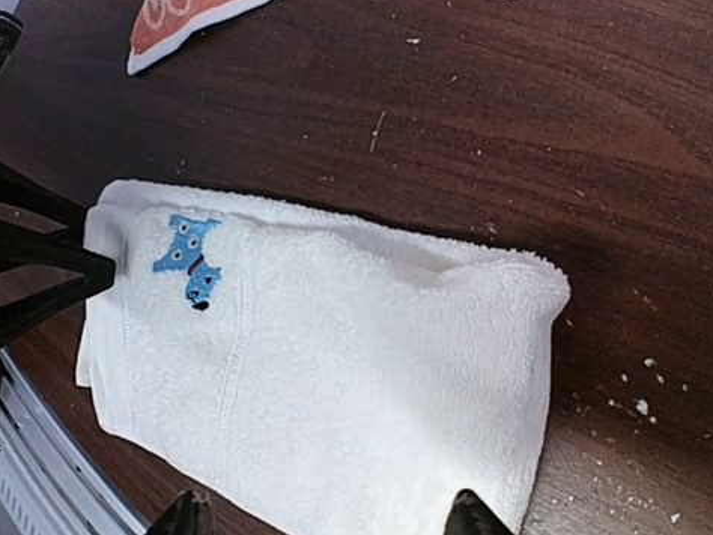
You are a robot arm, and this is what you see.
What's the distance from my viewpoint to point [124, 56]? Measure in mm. 302 millimetres
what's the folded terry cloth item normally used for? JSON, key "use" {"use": "drying or wiping"}
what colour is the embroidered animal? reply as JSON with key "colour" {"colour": "blue"}
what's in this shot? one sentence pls A folded towel with an embroidered animal lies on a dark wood-grain surface scattered with small pale specks, with dark gripper parts at the edges of the view.
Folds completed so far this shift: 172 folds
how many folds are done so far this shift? 172 folds
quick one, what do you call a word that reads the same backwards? It's called a palindrome.
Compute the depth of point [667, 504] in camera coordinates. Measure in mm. 146 millimetres
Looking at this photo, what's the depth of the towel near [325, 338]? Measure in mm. 194 millimetres
